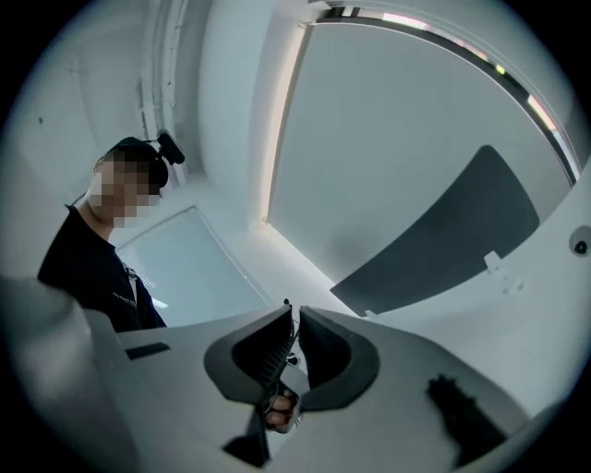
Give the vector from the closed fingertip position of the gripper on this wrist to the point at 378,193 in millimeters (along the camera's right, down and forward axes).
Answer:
(322, -213, 372)

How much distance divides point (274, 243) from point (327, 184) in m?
0.627

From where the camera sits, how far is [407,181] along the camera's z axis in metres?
0.384

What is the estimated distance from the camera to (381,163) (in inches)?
16.33

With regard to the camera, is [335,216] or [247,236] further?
[247,236]

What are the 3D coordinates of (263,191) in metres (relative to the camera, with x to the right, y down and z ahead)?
(-0.229, -0.303, 0.929)

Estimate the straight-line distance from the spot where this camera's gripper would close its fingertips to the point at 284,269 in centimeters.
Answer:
88.3

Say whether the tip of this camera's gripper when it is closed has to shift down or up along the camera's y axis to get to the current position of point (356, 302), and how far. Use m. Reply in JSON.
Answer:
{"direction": "down", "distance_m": 0.271}

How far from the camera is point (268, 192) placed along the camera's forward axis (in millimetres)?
960

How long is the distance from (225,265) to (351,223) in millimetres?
849

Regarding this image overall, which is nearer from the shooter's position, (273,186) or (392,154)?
(392,154)

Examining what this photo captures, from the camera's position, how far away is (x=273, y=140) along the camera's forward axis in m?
0.694

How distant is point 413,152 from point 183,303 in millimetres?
1346

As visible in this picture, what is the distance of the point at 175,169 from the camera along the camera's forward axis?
1064mm

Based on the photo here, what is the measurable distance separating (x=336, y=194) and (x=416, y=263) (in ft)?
1.390

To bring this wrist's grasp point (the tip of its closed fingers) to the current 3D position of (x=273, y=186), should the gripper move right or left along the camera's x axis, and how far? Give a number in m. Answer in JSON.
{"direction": "left", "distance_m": 0.142}

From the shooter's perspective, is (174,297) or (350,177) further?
(174,297)

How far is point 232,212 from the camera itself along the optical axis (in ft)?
3.782

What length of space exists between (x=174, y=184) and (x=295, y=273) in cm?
154.7

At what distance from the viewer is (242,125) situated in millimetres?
582

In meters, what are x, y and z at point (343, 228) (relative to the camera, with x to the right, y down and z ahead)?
(0.234, -0.033, 0.677)

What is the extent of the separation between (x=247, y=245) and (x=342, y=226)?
0.697m

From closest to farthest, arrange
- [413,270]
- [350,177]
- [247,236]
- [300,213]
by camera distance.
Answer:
[413,270]
[350,177]
[300,213]
[247,236]

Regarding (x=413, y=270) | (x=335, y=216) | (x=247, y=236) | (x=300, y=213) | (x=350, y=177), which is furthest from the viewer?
(x=247, y=236)

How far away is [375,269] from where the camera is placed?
0.439 meters

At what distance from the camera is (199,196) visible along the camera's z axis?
3.832 ft

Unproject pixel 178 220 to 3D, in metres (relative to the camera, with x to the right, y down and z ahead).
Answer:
(-1.019, -0.128, 0.987)
